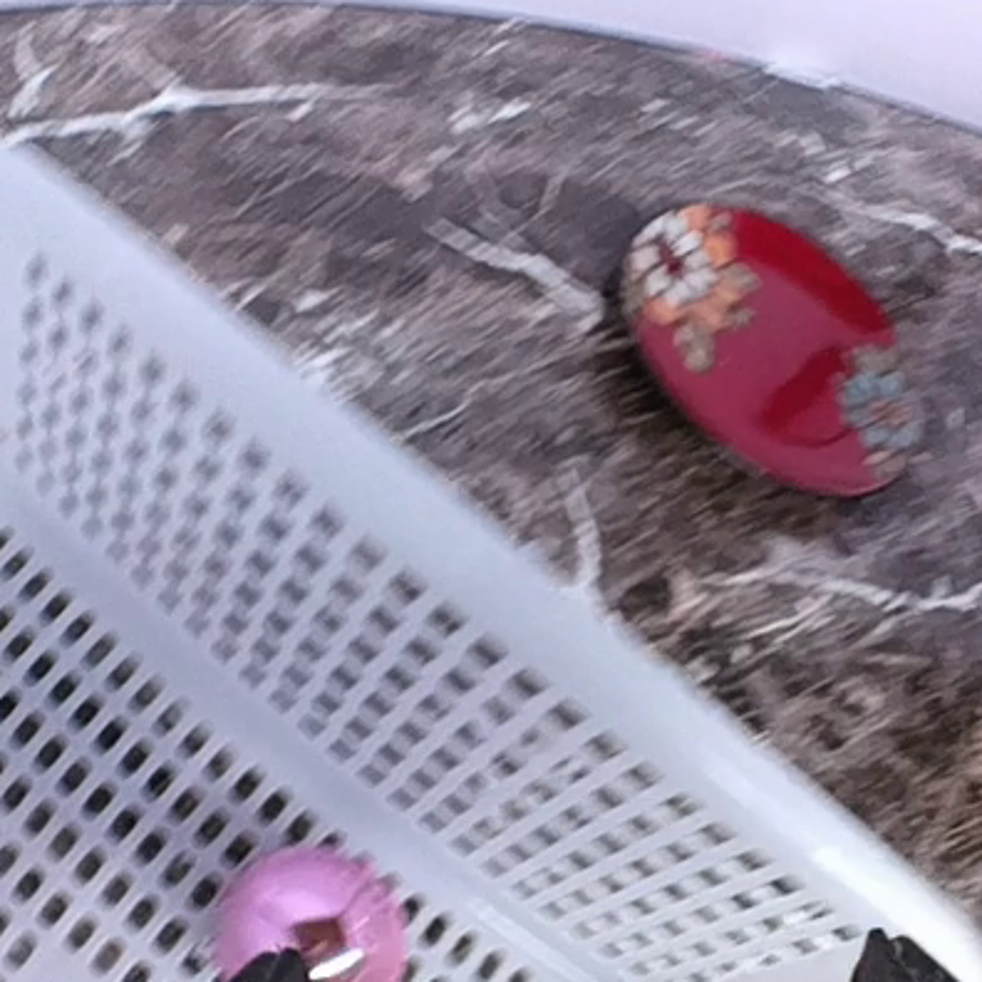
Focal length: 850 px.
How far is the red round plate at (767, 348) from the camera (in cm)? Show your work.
Real size ≈ 15.4 cm
Edge pixels: (649, 224), (896, 471)
Apparent size = √((896 - 649)² + (471 - 224)²) = 349 px
Depth = focal length × real size / apparent size = 850 × 15.4 / 349 = 37.5 cm
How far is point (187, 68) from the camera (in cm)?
32.0
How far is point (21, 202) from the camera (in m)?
0.156
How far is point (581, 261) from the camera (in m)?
0.355
